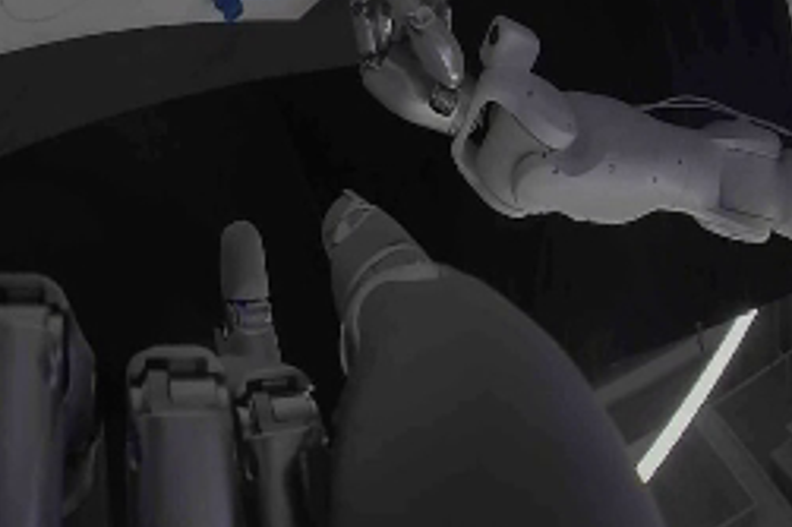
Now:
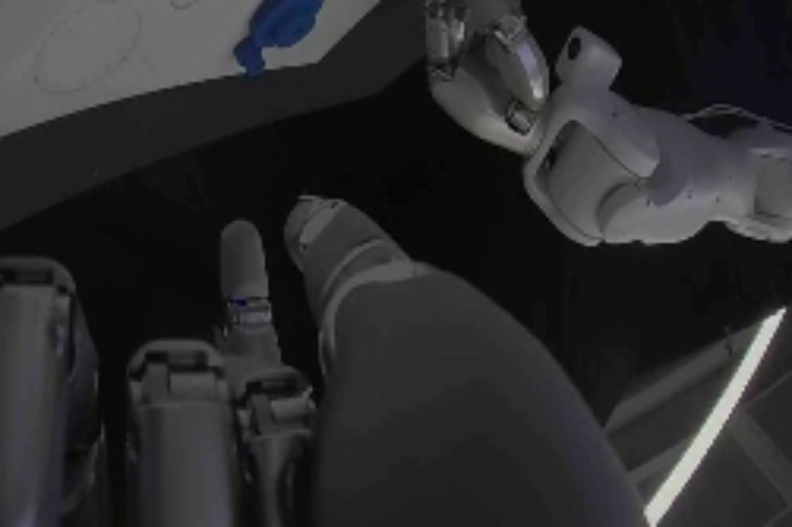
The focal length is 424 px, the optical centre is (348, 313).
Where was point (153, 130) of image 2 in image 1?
[124, 75]
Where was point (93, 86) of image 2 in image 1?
[62, 17]
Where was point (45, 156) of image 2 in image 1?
[10, 92]
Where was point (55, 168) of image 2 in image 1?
[20, 107]
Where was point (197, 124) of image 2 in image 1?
[171, 74]
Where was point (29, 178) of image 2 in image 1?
out of view
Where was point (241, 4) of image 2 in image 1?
out of view
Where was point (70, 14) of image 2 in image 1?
out of view
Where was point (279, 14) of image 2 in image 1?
out of view
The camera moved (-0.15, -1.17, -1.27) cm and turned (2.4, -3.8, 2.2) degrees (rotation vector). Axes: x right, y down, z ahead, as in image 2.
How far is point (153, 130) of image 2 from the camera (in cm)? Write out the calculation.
In image 1: (124, 75)
Lens distortion: too large to triangulate
Depth ~ 33.9 cm
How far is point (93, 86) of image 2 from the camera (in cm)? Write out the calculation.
In image 1: (62, 17)
Lens distortion: too large to triangulate
Depth ~ 21.7 cm
